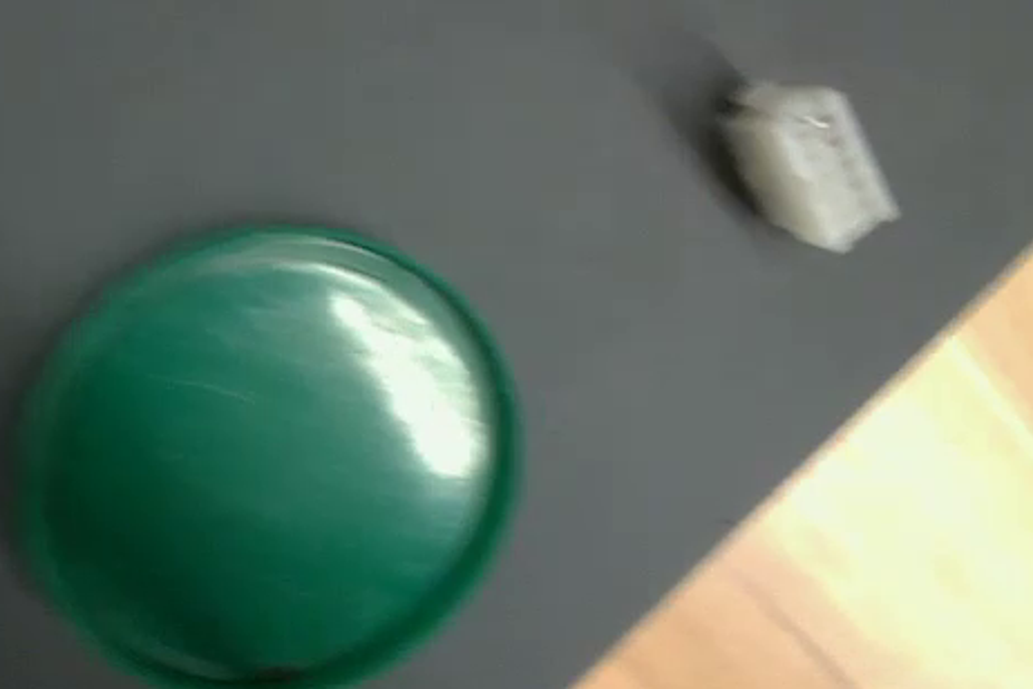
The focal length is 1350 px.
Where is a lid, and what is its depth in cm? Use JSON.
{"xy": [267, 457], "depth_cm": 23.9}
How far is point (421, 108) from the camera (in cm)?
23.3
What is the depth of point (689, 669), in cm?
27.1
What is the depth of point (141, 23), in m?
0.221
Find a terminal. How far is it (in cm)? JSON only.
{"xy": [808, 164], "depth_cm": 22.4}
